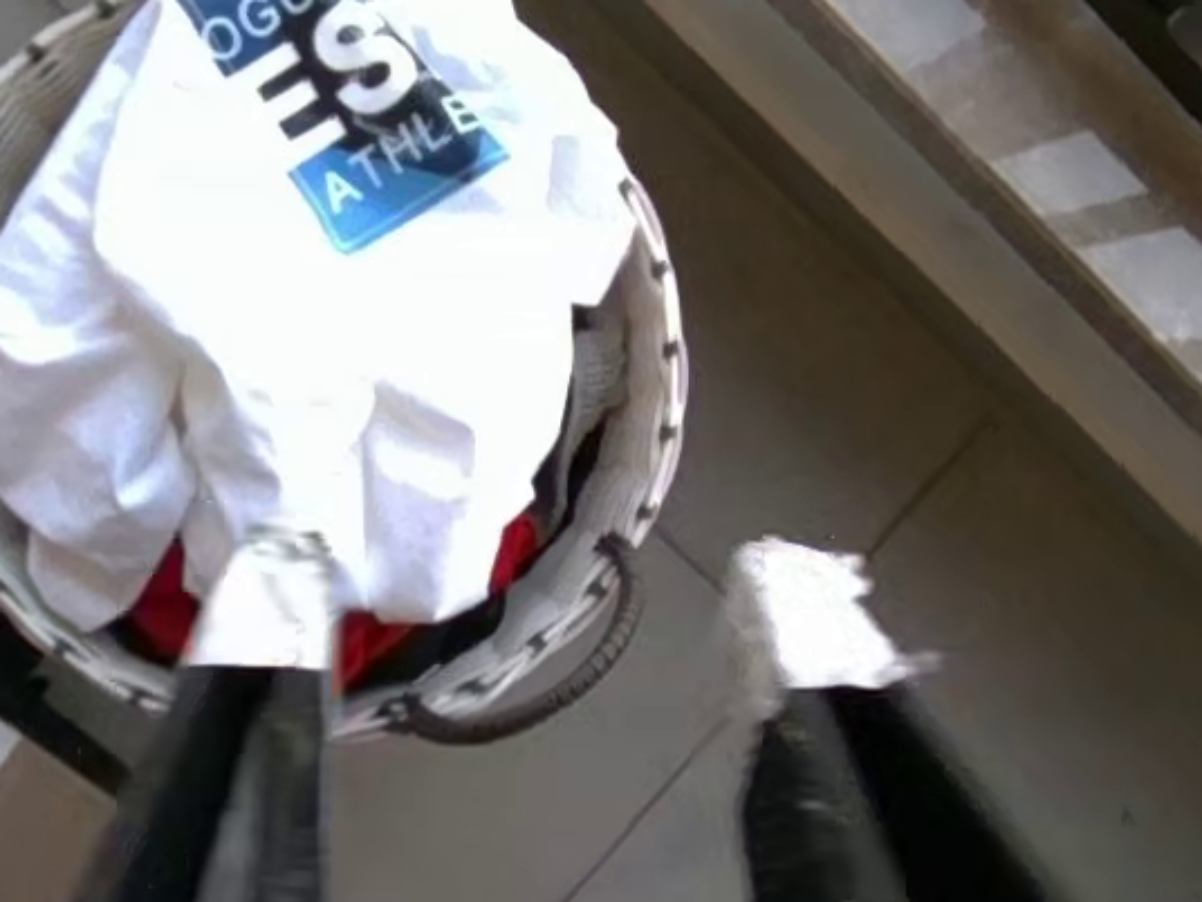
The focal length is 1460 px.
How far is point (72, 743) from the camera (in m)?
0.814
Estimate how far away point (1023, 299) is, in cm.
87.5
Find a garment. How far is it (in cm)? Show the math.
Pixel: (319, 227)
Opposite edges: (44, 170), (562, 422)
Size in the image = √((562 - 44)² + (422 - 170)²) = 576 px
Actual size ≈ 24.3 cm
Depth = focal length · actual size / size in the image = 1460 · 24.3 / 576 = 61.6 cm
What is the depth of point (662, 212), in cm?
100.1
